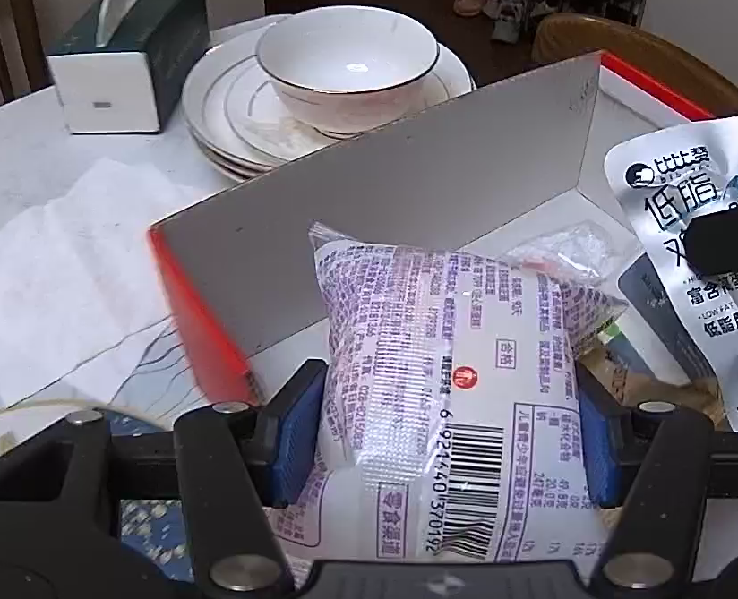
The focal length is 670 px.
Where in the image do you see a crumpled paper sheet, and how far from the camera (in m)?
(48, 263), 0.392 m

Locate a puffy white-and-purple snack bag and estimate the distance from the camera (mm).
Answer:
(442, 362), 126 mm

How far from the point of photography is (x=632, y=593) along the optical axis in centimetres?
5.9

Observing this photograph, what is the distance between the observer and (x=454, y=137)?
1.103ft

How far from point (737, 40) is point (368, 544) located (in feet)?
6.527

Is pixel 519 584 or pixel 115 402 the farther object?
pixel 115 402

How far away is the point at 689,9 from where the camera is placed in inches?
66.65

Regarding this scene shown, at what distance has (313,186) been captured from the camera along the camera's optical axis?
0.302 meters

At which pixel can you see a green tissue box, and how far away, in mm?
[129,57], 436 mm

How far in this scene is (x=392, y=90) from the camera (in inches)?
14.63

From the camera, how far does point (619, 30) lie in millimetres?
548

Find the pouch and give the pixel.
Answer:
(720, 192)

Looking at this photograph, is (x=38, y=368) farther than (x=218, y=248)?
Yes

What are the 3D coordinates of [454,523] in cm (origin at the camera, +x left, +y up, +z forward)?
(-1.4, -4.0, 11.5)

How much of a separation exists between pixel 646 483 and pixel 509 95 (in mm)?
296

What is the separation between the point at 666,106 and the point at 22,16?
99.3 centimetres

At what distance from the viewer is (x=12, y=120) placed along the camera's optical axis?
0.508 m

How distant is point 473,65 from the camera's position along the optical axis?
1.999 metres

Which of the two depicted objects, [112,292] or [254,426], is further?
[112,292]

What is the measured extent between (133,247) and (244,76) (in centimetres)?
15.0

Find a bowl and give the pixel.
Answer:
(353, 75)

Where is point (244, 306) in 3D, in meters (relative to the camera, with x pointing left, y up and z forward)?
(0.060, -0.004, 0.322)
